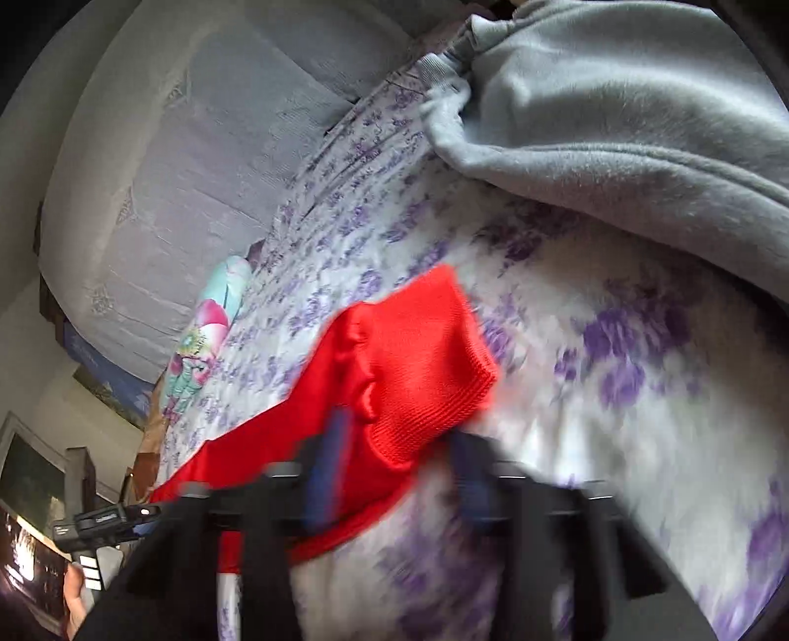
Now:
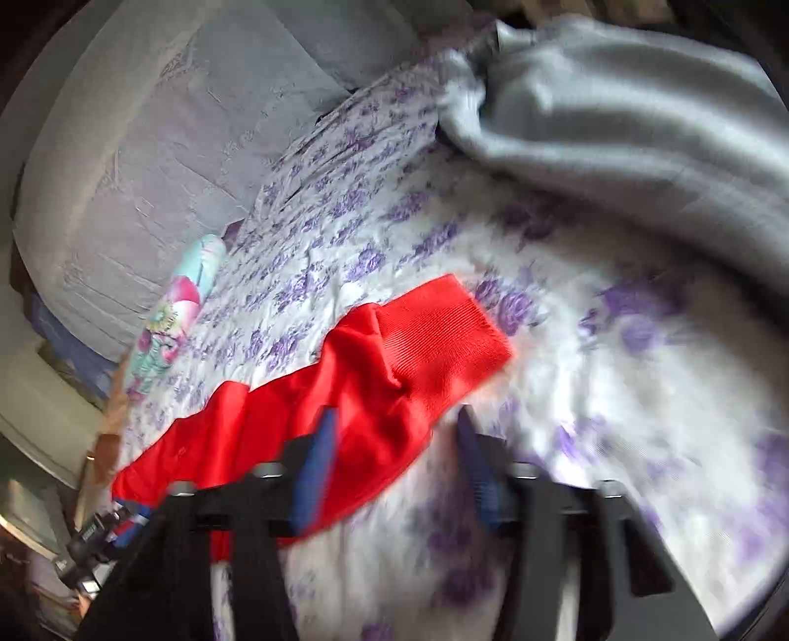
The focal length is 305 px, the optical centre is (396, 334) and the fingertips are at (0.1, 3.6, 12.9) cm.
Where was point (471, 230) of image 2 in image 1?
[457, 250]
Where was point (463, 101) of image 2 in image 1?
[442, 106]
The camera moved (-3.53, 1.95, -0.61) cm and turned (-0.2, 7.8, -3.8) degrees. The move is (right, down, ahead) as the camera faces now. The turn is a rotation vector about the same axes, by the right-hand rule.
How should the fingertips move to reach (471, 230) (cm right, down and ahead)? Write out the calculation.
Match in image 1: (457, 250)
Lens distortion: small
Without the rotation = (457, 250) rotated by (0.2, -7.8, 3.8) degrees = (420, 253)
Shift in x = 420 - 471 = -51 px
Pixels from centre = 420 - 396 = 24 px
Depth = (focal length * move right - pixels from centre * move ahead) / shift = (305 * (-3.53) - 24 * (-0.61)) / (-51) = (-1076.65 - (-14.64)) / (-51) = -1062.01 / (-51) = 20.8 cm
Right of the camera ≈ 5.4 cm
Down from the camera ≈ -7.6 cm
From the fingertips = (right, down, depth) - fingertips = (5.4, -7.6, 20.8) - (0.1, 3.6, 12.9) = (5.3, -11.2, 7.9) cm
Is that point where the fingertips would close? no
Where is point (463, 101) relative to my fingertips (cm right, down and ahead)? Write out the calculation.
Match in image 1: (442, 106)
Lens distortion: too large to triangulate
Depth by eye ≈ 20.9 cm
Right of the camera ≈ 6.0 cm
Down from the camera ≈ -20.8 cm
From the fingertips = (right, down, depth) - fingertips = (6.0, -20.8, 20.9) - (0.1, 3.6, 12.9) = (5.9, -24.4, 8.0) cm
Is that point where the fingertips would close? no
